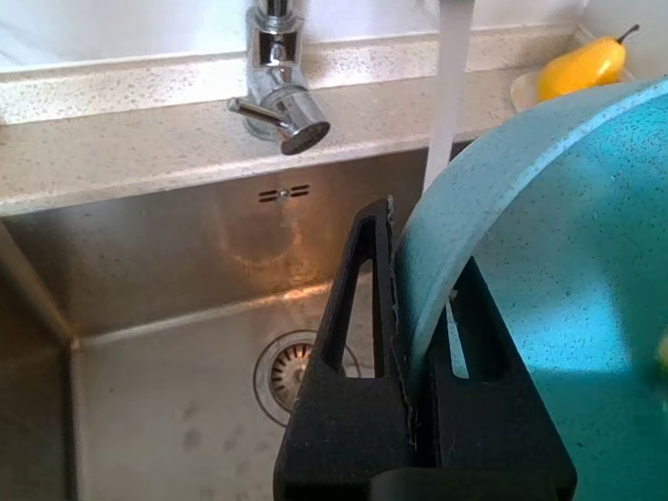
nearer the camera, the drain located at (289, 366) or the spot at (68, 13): The spot at (68, 13).
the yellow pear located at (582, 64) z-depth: 0.506 m.
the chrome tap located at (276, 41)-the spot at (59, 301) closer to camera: The chrome tap located at (276, 41).
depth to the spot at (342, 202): 0.535 m.
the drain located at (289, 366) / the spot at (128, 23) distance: 0.368 m.
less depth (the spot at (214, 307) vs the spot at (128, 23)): The spot at (128, 23).
